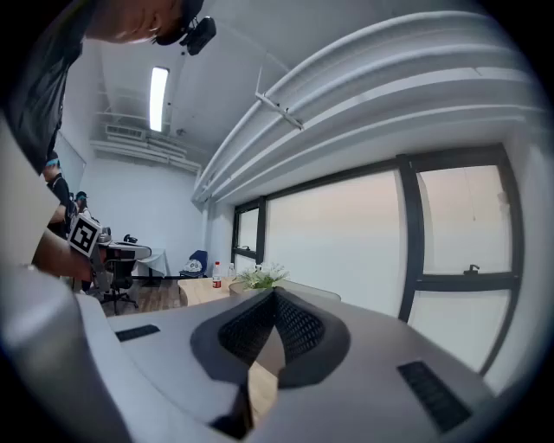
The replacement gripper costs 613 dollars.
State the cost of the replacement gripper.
613 dollars
Is the point @ <262, 275> more distant from the camera than 93 centimetres?
no
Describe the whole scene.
A fisheye view over a gray gripper with dark textured fingers shows a white-walled room with large dark-framed windows along the right. A green plant and bottles sit near a wooden table ahead, with chairs and a cloth-covered table further back. People are partly visible on the left, and a bright ceiling light shines above.
The point at <285, 120>: more than 39 centimetres from the lens or not?
yes
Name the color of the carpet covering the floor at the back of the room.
There's no carpet visible; the floor looks like wood.
How much is the distance from the point @ <262, 275> to the point at <206, 242> (cm)?
about 267 centimetres
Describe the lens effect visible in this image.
Wide fisheye distortion with dark corners.
